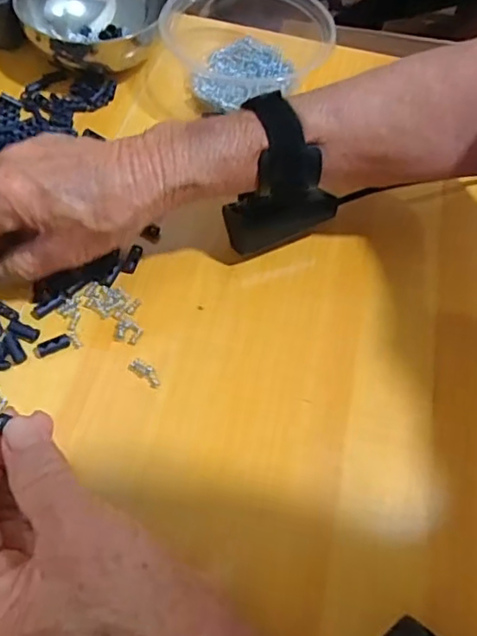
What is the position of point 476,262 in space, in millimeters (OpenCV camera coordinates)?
(166, -41, 405)

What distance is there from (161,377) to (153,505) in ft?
0.22

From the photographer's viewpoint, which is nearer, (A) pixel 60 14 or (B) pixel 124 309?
(B) pixel 124 309

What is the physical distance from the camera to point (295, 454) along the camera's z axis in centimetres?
32.8

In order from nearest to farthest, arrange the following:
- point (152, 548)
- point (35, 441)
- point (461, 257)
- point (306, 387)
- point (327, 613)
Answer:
point (152, 548)
point (35, 441)
point (327, 613)
point (306, 387)
point (461, 257)

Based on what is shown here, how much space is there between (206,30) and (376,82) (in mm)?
249

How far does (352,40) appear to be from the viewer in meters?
0.98

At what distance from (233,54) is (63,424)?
0.34 metres

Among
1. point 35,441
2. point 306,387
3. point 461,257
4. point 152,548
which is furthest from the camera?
point 461,257

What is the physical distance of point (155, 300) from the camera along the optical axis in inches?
14.17

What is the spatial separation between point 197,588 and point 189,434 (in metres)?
0.11

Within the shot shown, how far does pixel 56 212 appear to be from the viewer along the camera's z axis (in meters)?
0.29

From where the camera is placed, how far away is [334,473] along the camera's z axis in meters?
0.33

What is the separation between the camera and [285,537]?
12.11 inches

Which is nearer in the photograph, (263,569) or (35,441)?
(35,441)

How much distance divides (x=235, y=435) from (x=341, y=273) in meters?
0.13

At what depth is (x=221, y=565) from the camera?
29.7cm

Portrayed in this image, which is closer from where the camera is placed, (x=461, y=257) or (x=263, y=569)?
(x=263, y=569)

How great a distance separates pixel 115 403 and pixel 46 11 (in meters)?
0.32

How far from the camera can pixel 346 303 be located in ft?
1.20

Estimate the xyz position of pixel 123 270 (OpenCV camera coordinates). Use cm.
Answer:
(-7.6, -3.2, 36.9)

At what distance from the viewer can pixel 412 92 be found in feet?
0.99

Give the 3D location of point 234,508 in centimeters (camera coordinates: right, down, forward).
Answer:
(-0.3, 9.4, 31.2)
